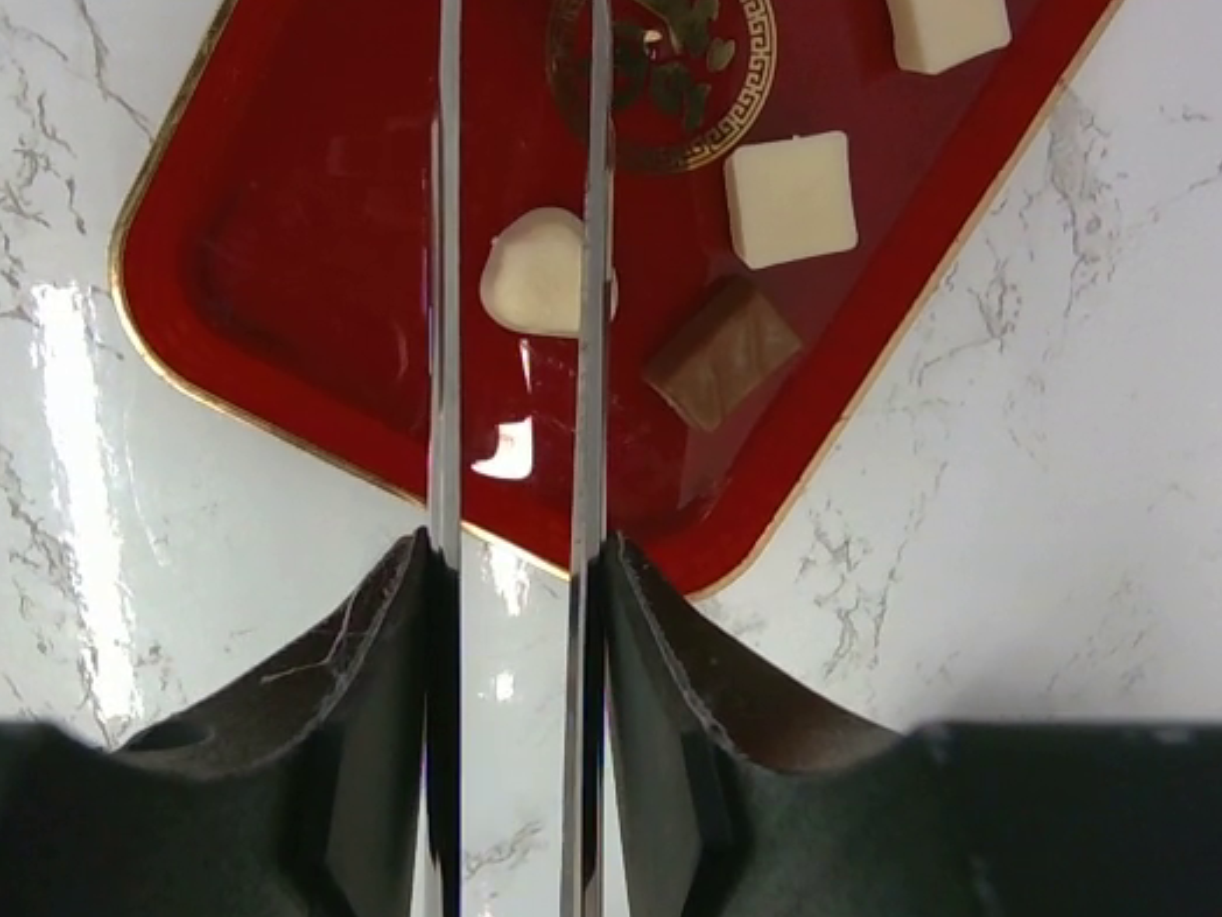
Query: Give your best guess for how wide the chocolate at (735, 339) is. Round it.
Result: About 2 cm.
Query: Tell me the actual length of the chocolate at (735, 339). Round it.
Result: About 3 cm.
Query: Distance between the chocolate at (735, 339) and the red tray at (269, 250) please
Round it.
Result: About 11 cm.
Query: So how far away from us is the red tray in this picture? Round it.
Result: About 21 cm.
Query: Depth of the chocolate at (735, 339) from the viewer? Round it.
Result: About 22 cm.
